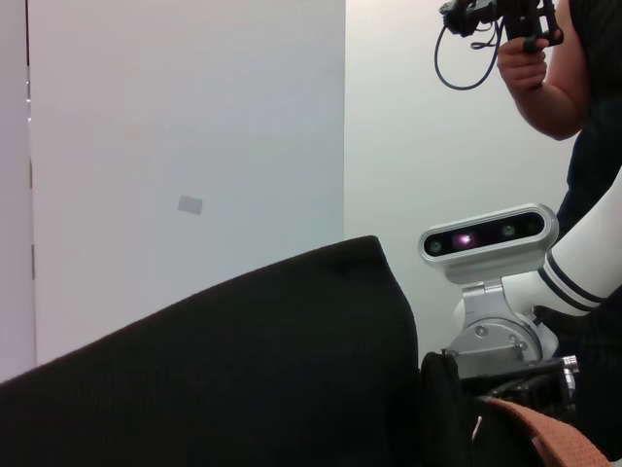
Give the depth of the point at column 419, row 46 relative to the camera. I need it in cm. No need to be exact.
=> 193 centimeters
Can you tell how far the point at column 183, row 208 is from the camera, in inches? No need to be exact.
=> 30 inches
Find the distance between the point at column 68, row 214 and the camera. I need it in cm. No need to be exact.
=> 76 centimeters
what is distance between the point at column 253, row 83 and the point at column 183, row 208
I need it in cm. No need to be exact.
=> 19 centimeters
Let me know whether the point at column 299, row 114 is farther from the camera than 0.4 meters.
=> Yes
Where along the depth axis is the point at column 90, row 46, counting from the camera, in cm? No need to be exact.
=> 74 centimeters
